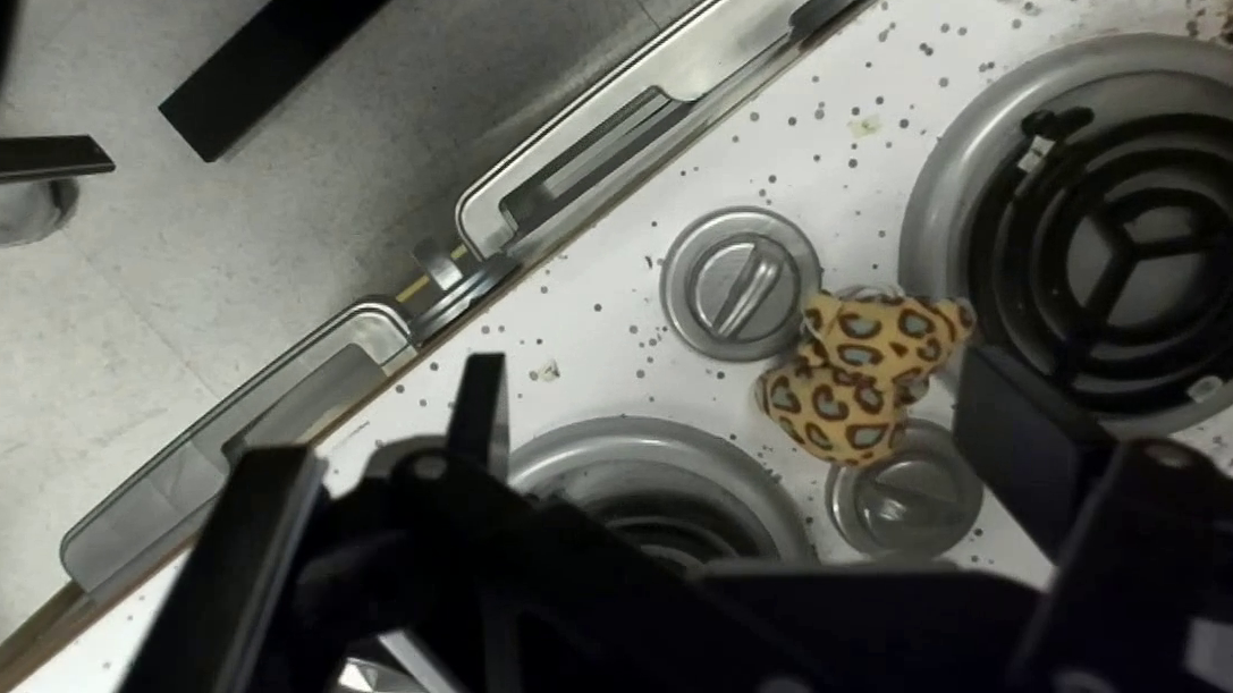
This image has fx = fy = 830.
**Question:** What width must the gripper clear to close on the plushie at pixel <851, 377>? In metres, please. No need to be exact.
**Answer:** 0.04 m

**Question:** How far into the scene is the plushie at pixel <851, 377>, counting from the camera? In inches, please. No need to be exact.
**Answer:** 10 in

